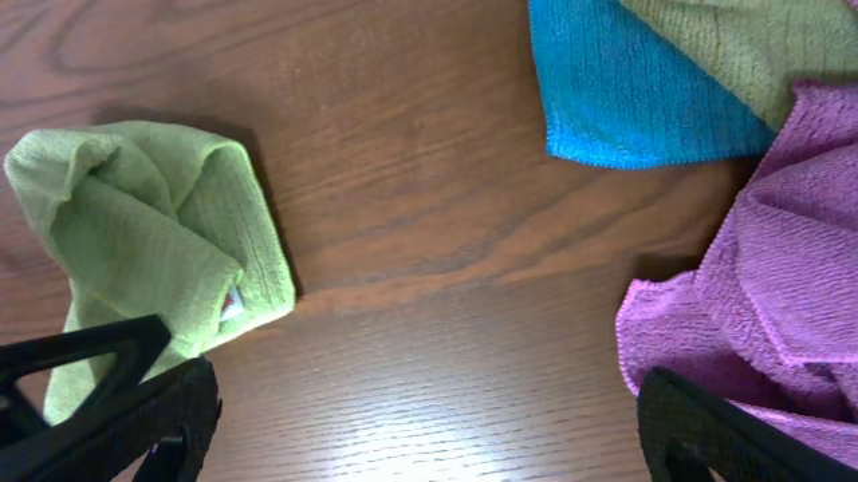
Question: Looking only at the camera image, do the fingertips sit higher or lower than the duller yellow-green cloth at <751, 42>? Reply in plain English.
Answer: The fingertips are lower in the camera image.

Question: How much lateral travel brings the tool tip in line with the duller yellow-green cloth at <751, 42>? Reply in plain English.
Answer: Maybe 15.4 cm to the right.

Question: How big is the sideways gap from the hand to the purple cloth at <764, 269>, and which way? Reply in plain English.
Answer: I'd say 14.7 cm to the right.

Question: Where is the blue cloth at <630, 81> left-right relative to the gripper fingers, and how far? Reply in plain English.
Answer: For the blue cloth at <630, 81>: 10.6 cm to the right.

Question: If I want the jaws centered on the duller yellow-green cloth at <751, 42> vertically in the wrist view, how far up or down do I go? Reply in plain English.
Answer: Looks like 7.1 cm up.

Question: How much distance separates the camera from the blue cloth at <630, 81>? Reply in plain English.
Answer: Somewhere near 22.6 cm.

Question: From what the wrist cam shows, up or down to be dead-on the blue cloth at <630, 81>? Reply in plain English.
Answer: Head up to aim at the blue cloth at <630, 81>.

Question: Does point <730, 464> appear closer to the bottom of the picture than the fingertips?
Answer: Yes.

